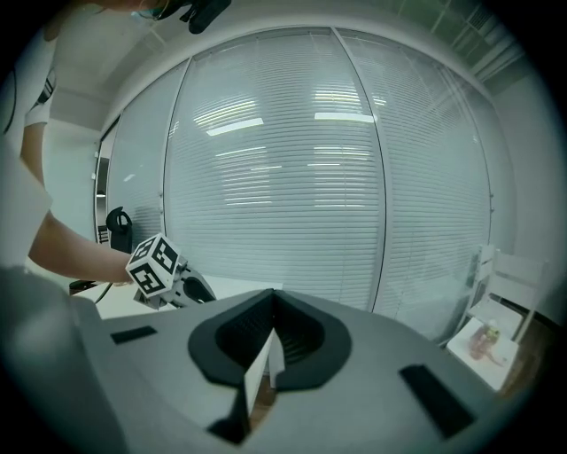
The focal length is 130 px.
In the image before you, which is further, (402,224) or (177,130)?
(177,130)

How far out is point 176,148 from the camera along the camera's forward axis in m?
0.580

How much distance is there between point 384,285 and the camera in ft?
1.544

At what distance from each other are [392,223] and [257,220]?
1.853ft

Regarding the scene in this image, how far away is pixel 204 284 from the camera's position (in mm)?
271

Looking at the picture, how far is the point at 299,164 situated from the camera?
0.507m

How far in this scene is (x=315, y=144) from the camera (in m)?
0.489

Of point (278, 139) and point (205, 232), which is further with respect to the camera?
point (205, 232)

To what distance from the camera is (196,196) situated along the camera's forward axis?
22.96 inches

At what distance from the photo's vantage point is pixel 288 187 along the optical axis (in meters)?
0.521

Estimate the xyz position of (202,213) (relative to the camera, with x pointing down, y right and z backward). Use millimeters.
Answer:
(-56, -380, -585)

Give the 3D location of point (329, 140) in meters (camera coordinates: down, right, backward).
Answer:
(-0.346, 0.194, -0.480)

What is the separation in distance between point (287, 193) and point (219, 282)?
487mm

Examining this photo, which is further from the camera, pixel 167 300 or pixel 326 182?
pixel 326 182

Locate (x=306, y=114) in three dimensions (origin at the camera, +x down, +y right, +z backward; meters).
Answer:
(-0.477, 0.109, -0.480)

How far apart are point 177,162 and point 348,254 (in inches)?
37.97

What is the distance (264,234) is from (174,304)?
1.311 ft

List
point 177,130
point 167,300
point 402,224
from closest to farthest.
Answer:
1. point 167,300
2. point 402,224
3. point 177,130

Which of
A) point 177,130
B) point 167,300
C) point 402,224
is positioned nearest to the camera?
point 167,300

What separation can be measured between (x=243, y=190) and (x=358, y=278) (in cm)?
62.8

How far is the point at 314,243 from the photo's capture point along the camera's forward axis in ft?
1.721

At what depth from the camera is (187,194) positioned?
0.590 metres

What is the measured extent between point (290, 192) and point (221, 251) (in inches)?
15.89
